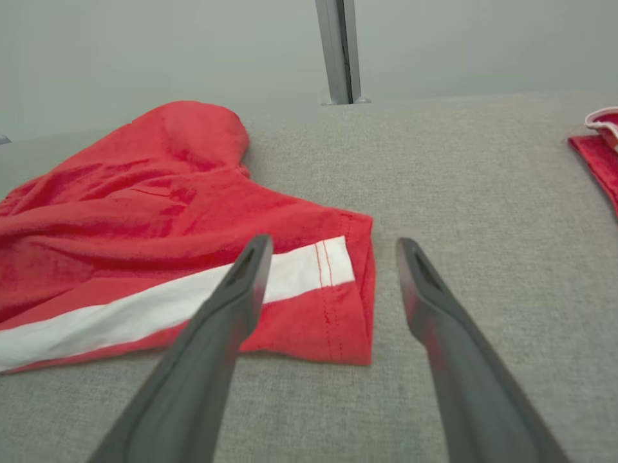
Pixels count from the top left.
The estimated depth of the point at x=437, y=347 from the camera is 0.071 metres.
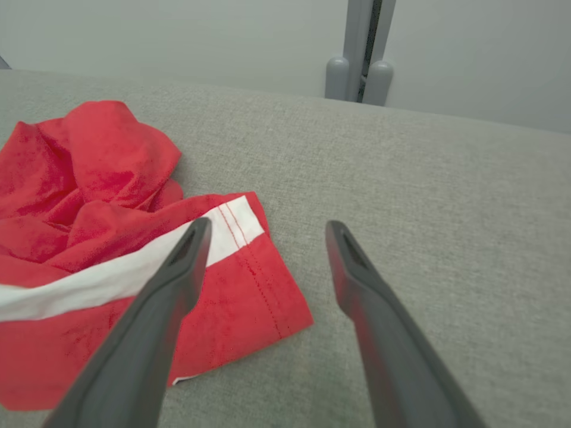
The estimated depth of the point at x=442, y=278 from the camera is 0.161 metres.
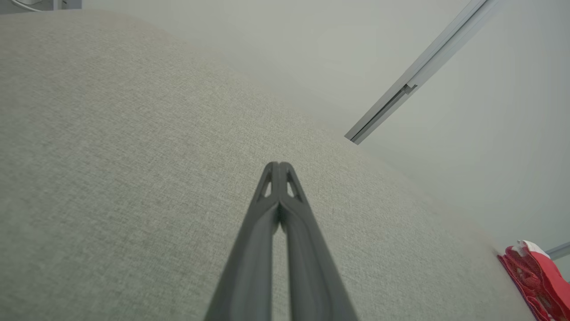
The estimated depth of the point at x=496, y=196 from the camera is 0.809 metres.
